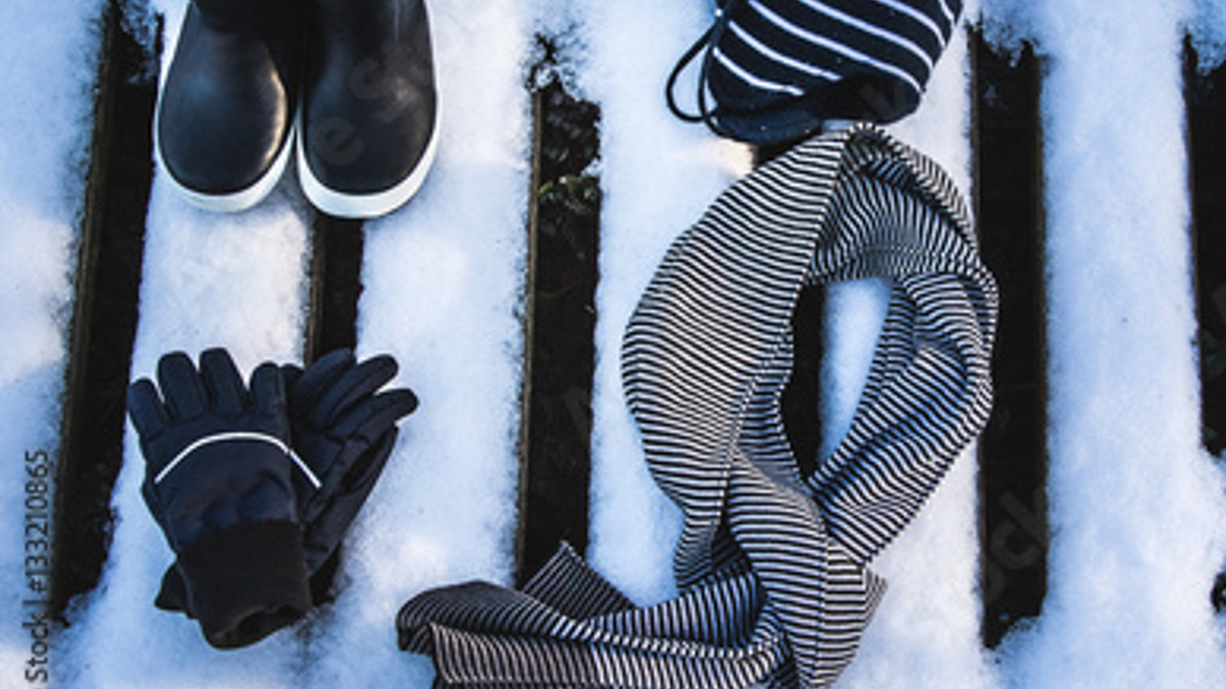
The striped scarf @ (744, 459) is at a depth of 46 in.
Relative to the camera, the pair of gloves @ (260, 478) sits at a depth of 43 in.
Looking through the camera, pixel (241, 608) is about 42 in away.
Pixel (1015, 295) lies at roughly 48 in from the camera.
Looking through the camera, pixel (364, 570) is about 46 in away.
